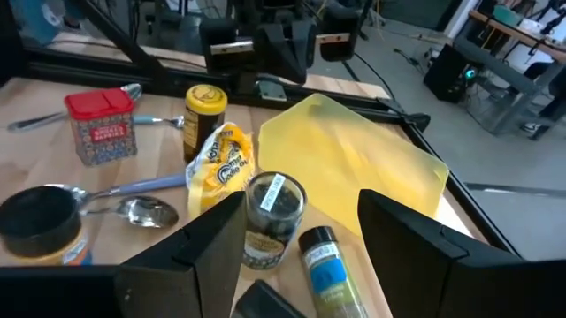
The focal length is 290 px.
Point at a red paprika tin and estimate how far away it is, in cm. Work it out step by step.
Pixel: (101, 109)
Endpoints: (96, 90), (112, 160)
Size in the image = √((112 − 96)² + (160 − 90)²) = 72 px
True size ≈ 8.8 cm
Depth = focal length × true size / size in the image = 290 × 8.8 / 72 = 35.4 cm
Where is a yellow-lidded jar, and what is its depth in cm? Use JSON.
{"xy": [207, 98], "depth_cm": 34.3}
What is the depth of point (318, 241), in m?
0.314
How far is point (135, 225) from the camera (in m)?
0.316
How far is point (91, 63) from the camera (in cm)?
49.3
